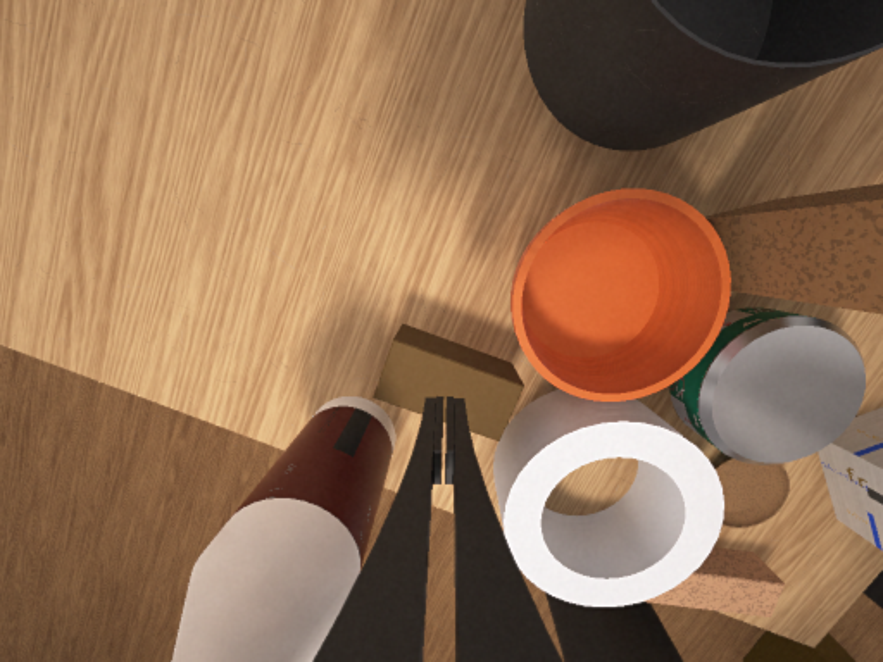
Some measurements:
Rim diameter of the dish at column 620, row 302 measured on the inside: 0.094 metres
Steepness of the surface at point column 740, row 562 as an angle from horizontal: 90 deg
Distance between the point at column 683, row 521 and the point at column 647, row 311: 0.115 metres
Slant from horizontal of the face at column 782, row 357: 0 deg
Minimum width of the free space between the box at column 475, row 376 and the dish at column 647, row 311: 0.010 metres
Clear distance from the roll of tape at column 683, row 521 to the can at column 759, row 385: 0.011 metres
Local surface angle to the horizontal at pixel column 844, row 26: 90 deg
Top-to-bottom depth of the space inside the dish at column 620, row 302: 0.038 metres
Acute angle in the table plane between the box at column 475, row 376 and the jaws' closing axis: 19 deg
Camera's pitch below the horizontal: 77 deg
